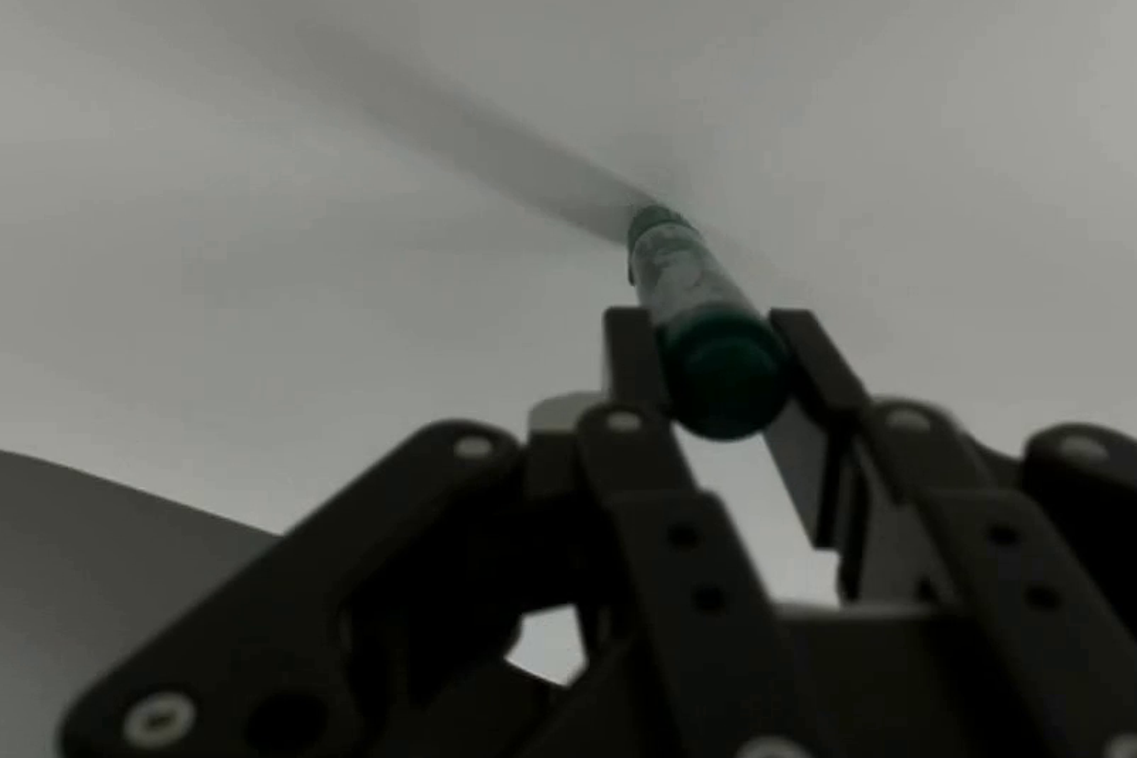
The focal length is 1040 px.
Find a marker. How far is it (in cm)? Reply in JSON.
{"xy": [720, 342], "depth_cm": 14.9}
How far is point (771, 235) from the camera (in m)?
0.27
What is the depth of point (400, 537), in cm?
10.4
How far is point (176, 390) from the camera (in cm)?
30.2
